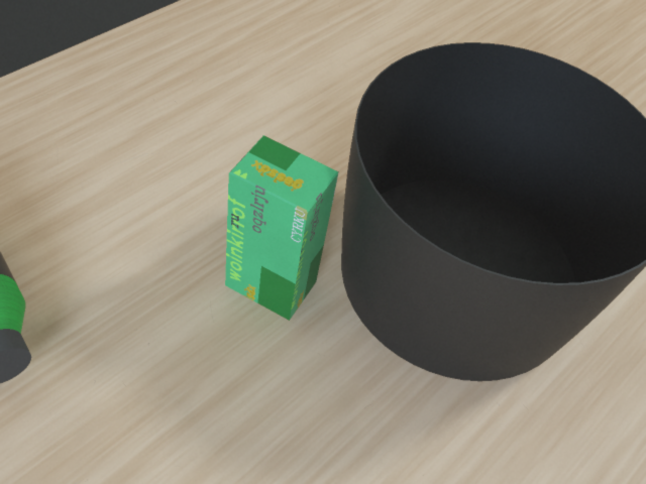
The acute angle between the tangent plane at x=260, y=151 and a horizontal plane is 0°.
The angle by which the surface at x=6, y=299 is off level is 53°.
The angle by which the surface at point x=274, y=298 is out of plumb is 0°.
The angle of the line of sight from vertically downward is 38°.
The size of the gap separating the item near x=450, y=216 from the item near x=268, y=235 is 0.008 m.
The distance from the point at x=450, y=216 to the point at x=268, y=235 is 0.162 m.
